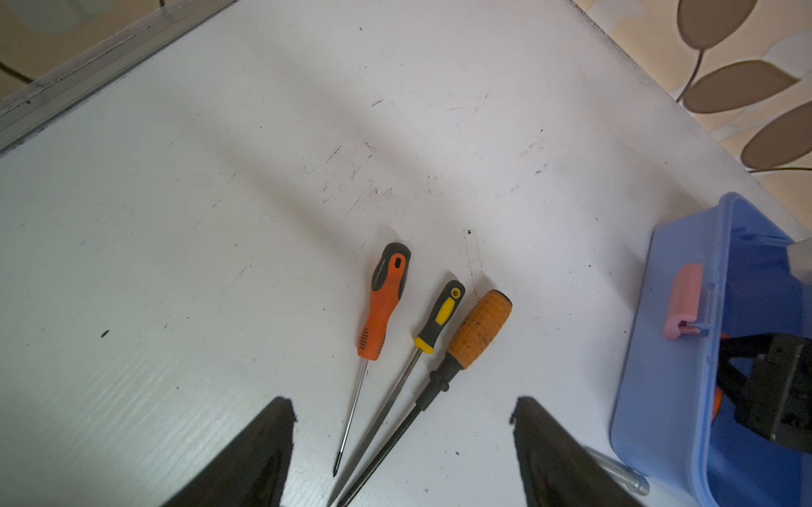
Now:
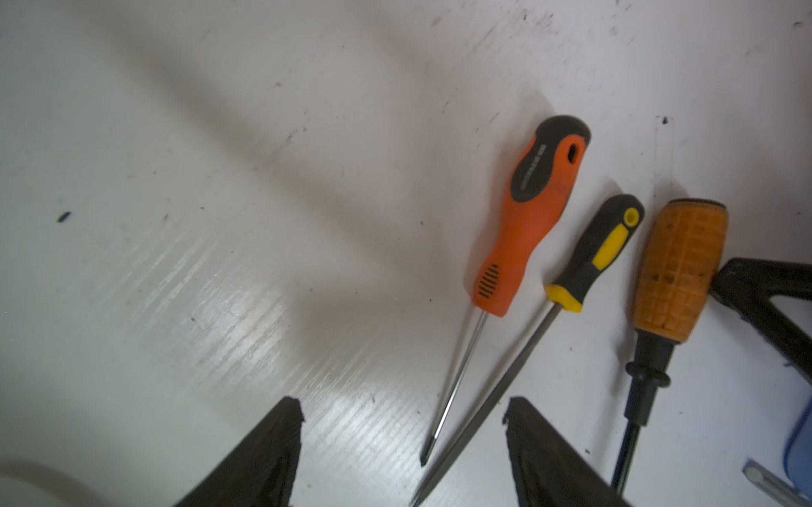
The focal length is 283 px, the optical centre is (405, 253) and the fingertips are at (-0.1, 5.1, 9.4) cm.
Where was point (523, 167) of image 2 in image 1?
[376, 271]
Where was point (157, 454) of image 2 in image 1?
[145, 487]
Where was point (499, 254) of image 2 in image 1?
[369, 322]
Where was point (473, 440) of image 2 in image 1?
[370, 452]
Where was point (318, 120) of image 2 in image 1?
[259, 260]
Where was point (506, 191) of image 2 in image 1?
[370, 285]
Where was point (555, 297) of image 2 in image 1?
[418, 345]
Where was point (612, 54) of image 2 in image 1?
[430, 202]
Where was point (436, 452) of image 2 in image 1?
[343, 464]
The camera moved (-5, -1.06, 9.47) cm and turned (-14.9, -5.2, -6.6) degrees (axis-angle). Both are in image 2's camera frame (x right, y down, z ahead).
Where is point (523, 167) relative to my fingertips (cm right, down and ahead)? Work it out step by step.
In image 1: (376, 271)
Lens distortion: small
With the camera's turn undone = (376, 271) rotated by (14.9, 5.2, 6.6) degrees = (404, 195)
Parallax in x = 404 − 523 = -119 px
Pixels from centre = 404 − 405 = -1 px
Depth = (focal length × move right − pixels from centre × move ahead) ÷ parallax = (283 × (-5) − (-1) × 9.47) ÷ (-119) = (-1415 − (-9.47)) ÷ (-119) = -1405.53 ÷ (-119) = 11.8 cm
Right of the camera ≈ 4.9 cm
Down from the camera ≈ -3.3 cm
From the fingertips = (right, down, depth) − fingertips = (4.9, -3.3, 11.8) − (-0.1, 5.1, 9.4) = (5.0, -8.4, 2.4) cm
Is that point where the fingertips would close? no
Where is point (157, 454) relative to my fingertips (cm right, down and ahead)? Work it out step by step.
In image 1: (145, 487)
Lens distortion: small
With the camera's turn undone = (145, 487) rotated by (14.9, 5.2, 6.6) degrees = (203, 350)
Parallax in y = 350 − 454 = -104 px
Pixels from centre = 350 − 253 = 97 px
Depth = (focal length × move down − pixels from centre × move ahead) ÷ parallax = (283 × (-1.06) − 97 × 9.47) ÷ (-104) = (-299.98 − 918.59) ÷ (-104) = -1218.57 ÷ (-104) = 11.7 cm
Right of the camera ≈ -10.3 cm
Down from the camera ≈ 7.8 cm
From the fingertips = (right, down, depth) − fingertips = (-10.3, 7.8, 11.7) − (-0.1, 5.1, 9.4) = (-10.2, 2.7, 2.3) cm
Is that point where the fingertips would close? no
